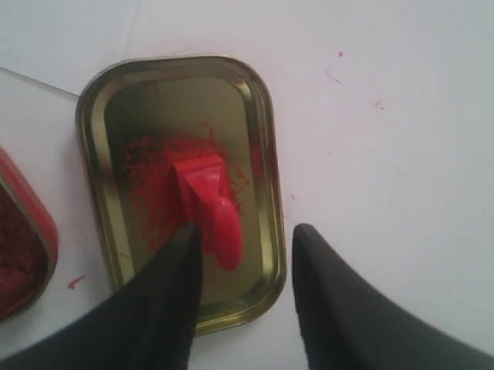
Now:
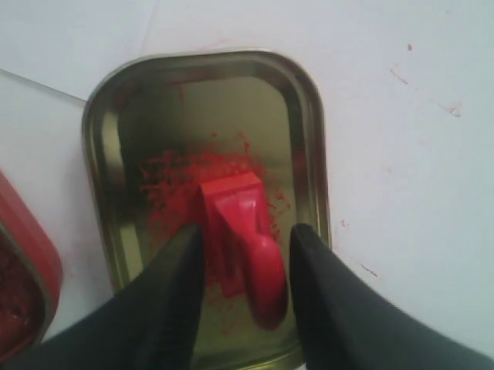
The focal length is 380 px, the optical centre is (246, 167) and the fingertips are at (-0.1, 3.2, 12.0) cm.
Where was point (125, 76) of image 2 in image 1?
[111, 76]
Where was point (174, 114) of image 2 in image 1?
[152, 106]
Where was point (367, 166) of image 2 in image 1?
[310, 150]
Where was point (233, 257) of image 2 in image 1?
[201, 221]
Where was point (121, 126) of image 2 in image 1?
[107, 116]
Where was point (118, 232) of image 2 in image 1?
[105, 203]
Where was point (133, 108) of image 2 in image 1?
[117, 101]
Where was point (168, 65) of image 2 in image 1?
[146, 67]
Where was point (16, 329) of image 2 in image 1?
[21, 283]
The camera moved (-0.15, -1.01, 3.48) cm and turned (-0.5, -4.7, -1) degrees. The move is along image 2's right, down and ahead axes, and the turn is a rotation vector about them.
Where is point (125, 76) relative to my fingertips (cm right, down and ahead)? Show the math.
In image 1: (111, 76)
Lens distortion: small
Without the rotation = (111, 76) rotated by (0.5, 4.7, 1) degrees = (147, 73)
Parallax in x = 147 - 125 = 22 px
Pixels from centre = 147 - 246 = -99 px
Depth = (focal length · move right - pixels from centre · move ahead) / parallax = (380 · (-0.15) - (-99) · 3.48) / 22 = (-57 - (-344.52)) / 22 = 287.52 / 22 = 13.1 cm
Right of the camera = (x - centre x) · depth / focal length = (125 - 246) · 13.1 / 380 = -4.2 cm
Down from the camera = (y - centre y) · depth / focal length = (76 - 167) · 13.1 / 380 = -3.1 cm
From the fingertips = (right, down, depth) - fingertips = (-4.2, -3.1, 13.1) - (-0.1, 3.2, 12.0) = (-4.1, -6.3, 1.1) cm
Would closing now pinch that exact spot? no
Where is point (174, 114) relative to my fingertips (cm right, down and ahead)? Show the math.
In image 1: (152, 106)
Lens distortion: small
Without the rotation = (152, 106) rotated by (0.5, 4.7, 1) degrees = (185, 102)
Parallax in y = 102 - 114 = -12 px
Pixels from centre = 102 - 167 = -65 px
Depth = (focal length · move down - pixels from centre · move ahead) / parallax = (380 · (-1.01) - (-65) · 3.48) / (-12) = (-383.8 - (-226.2)) / (-12) = -157.6 / (-12) = 13.1 cm
Right of the camera = (x - centre x) · depth / focal length = (174 - 246) · 13.1 / 380 = -2.5 cm
Down from the camera = (y - centre y) · depth / focal length = (114 - 167) · 13.1 / 380 = -1.8 cm
From the fingertips = (right, down, depth) - fingertips = (-2.5, -1.8, 13.1) - (-0.1, 3.2, 12.0) = (-2.4, -5.0, 1.1) cm
Would closing now pinch that exact spot? no
